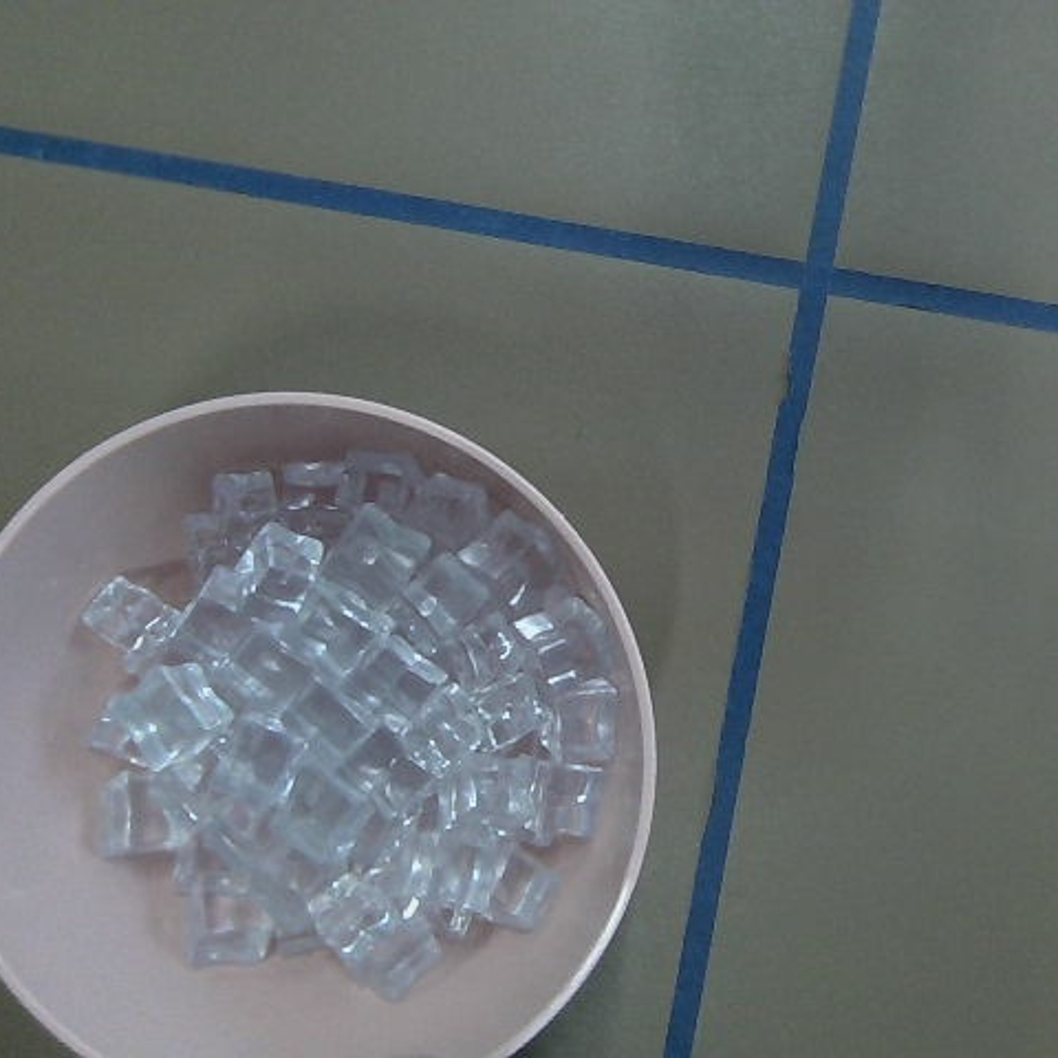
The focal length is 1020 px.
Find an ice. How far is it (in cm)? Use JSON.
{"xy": [144, 821], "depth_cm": 32.9}
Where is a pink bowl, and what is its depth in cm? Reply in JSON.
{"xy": [80, 931], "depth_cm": 30.9}
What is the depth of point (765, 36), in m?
0.372
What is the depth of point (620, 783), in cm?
31.3
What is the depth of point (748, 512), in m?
0.373
